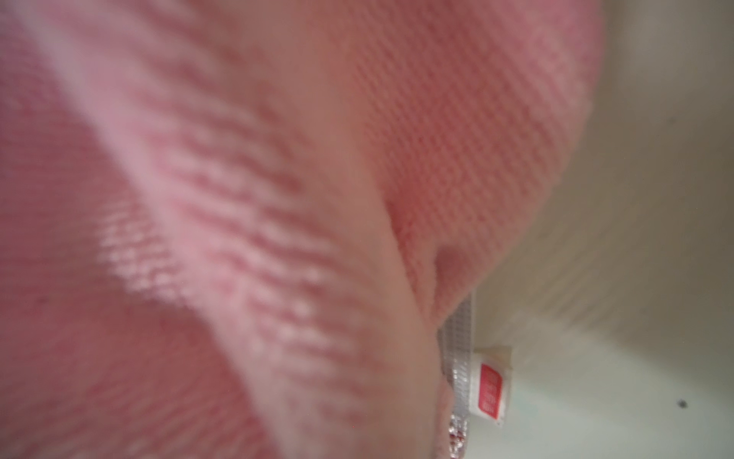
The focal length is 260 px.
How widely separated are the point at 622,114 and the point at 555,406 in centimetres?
8.9

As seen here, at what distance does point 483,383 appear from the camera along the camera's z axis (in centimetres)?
9.2

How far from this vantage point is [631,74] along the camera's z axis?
4.5 cm

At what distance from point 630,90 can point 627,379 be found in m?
0.079

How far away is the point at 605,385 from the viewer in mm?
80

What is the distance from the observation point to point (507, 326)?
79 millimetres

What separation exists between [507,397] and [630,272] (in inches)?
2.23

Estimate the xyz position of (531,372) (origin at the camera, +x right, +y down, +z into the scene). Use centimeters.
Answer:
(5.4, 4.5, 8.5)

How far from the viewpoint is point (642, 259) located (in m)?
0.060

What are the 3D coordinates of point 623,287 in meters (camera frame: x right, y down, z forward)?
(0.064, 0.014, 0.065)

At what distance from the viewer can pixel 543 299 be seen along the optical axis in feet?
0.235

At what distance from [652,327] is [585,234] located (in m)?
0.034

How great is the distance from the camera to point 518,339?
8.0 cm

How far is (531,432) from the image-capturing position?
3.80 inches

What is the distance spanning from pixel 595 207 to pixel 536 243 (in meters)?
0.014

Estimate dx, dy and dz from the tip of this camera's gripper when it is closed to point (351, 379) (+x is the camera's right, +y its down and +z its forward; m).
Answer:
(-0.004, -0.022, -0.043)

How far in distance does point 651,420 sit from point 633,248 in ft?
0.209

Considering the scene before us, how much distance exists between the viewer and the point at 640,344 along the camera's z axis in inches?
2.80

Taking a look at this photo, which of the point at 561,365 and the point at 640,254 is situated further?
the point at 561,365

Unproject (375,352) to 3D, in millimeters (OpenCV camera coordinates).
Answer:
(2, 25, 55)

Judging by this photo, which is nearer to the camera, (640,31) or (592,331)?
(640,31)

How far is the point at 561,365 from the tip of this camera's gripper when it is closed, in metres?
0.063
